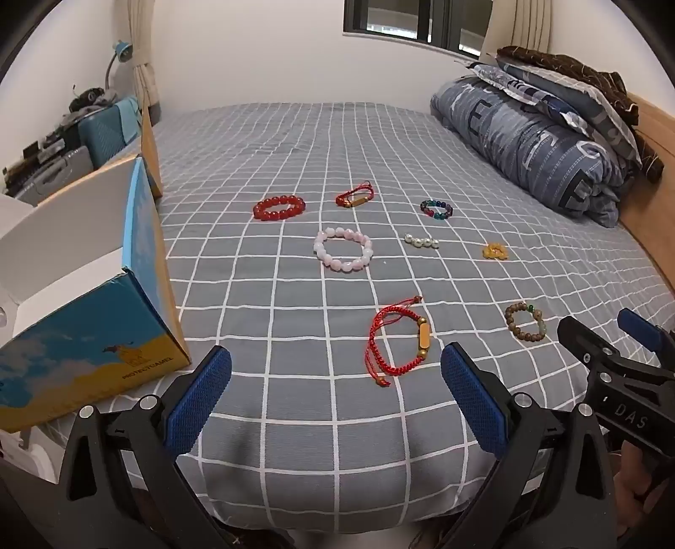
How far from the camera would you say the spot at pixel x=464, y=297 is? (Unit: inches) 10
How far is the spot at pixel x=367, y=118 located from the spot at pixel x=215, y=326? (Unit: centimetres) 102
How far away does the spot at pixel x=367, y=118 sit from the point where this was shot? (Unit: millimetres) 922
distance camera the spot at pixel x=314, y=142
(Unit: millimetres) 713
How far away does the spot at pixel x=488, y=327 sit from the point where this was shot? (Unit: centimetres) 23
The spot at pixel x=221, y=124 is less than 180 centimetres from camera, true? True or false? true
